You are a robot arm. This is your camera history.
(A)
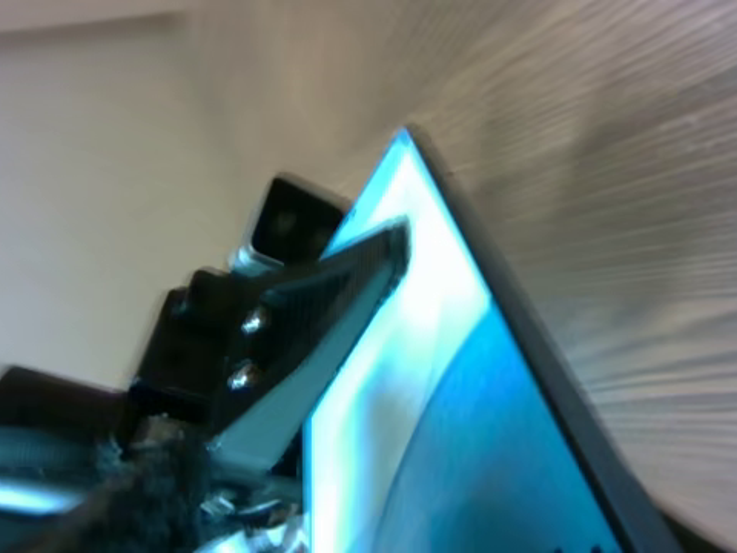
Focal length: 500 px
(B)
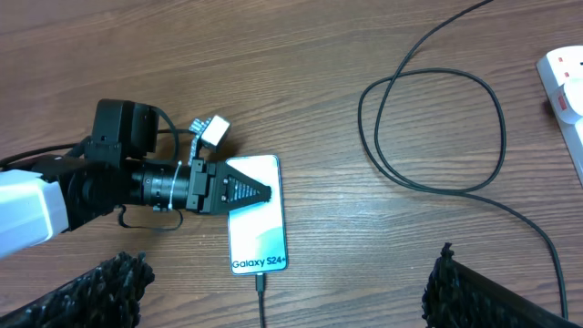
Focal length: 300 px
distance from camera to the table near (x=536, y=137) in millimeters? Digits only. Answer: 381
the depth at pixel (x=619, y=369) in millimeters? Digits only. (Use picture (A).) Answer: 284
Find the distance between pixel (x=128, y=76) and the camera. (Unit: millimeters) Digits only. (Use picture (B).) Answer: 544
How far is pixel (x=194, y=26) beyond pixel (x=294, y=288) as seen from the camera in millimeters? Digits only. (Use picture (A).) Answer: 624
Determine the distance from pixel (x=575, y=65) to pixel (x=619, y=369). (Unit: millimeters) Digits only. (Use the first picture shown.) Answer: 169
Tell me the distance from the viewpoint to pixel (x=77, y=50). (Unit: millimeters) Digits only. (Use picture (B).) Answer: 589
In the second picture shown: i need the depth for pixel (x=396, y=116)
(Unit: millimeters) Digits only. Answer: 425
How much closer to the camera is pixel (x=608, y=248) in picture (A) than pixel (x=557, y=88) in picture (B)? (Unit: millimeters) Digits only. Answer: 98
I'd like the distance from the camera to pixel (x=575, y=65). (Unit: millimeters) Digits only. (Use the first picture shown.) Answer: 238
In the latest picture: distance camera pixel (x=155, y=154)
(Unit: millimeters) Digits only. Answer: 488
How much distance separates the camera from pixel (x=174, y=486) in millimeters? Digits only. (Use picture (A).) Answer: 76
